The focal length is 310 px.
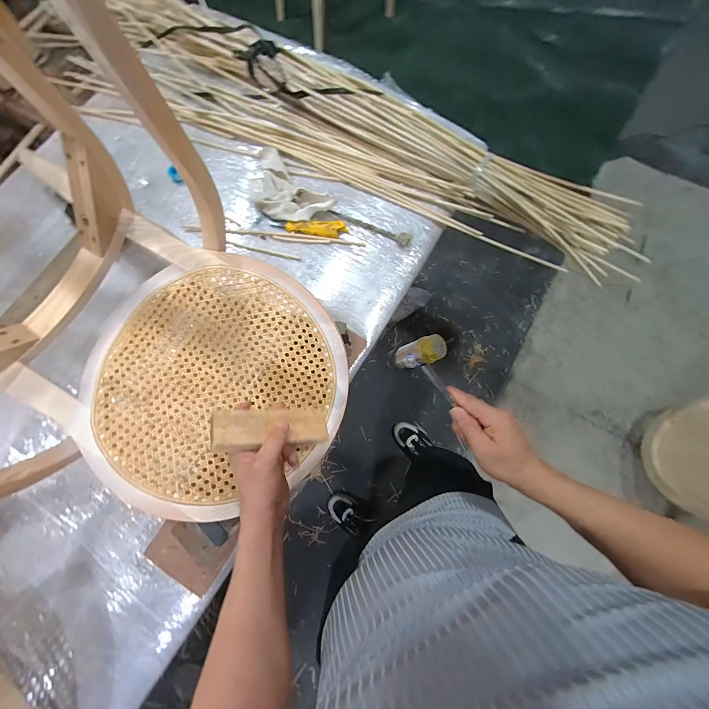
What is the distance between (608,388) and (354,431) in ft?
3.814

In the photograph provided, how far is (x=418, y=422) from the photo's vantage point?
1363 millimetres

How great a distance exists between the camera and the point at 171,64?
2.627 ft

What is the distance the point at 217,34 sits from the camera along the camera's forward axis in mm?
767

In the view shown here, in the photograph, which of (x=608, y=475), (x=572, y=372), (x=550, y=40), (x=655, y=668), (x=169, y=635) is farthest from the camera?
(x=550, y=40)

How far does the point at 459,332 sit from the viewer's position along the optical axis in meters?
1.441

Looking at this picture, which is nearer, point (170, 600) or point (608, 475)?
point (170, 600)

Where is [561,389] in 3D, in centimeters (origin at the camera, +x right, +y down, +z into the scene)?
(92.8, 15.7, 137.7)

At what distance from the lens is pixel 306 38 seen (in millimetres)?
1824

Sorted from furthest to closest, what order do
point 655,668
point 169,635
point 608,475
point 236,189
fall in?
point 608,475 > point 236,189 > point 169,635 > point 655,668

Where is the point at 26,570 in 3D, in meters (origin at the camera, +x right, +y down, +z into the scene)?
(-0.603, 0.398, 0.564)

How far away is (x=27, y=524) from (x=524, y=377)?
5.297 feet

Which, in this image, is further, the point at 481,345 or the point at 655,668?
the point at 481,345

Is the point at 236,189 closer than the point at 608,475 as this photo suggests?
Yes

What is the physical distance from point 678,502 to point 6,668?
176.2 centimetres

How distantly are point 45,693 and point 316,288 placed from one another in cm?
86.2

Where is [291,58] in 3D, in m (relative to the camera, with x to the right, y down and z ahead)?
(-0.142, -0.671, 0.695)

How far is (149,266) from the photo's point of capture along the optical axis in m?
0.706

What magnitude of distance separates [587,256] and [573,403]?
924mm

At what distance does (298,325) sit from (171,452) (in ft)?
0.995

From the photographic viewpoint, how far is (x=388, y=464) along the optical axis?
52.59 inches

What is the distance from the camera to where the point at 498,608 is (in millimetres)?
223

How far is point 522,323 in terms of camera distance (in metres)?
1.428
